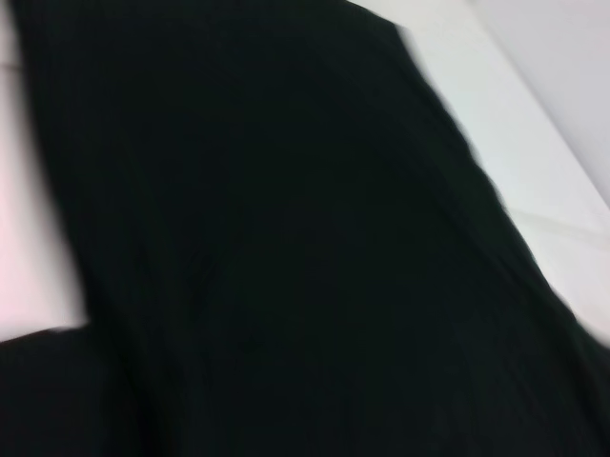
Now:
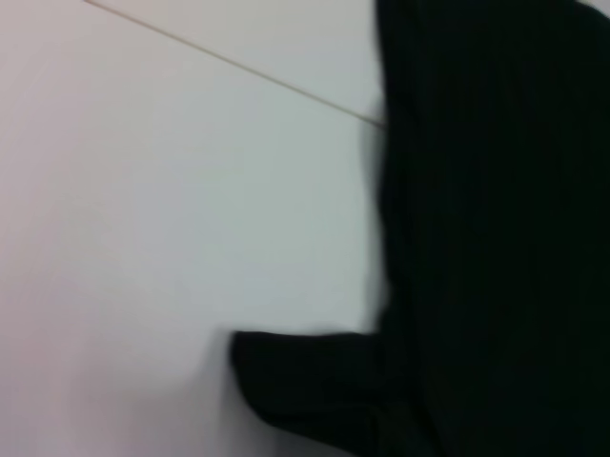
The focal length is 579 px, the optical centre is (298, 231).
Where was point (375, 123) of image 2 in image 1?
[5, 71]
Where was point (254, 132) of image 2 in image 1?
out of view
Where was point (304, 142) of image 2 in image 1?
out of view
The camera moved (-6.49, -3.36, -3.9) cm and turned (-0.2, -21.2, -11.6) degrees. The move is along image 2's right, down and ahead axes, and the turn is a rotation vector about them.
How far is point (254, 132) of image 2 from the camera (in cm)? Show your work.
Same point in image 1: out of view, so can't triangulate
Estimated depth ≈ 34.1 cm
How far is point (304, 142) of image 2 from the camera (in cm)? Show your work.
Same point in image 1: out of view, so can't triangulate
Estimated depth ≈ 35.5 cm
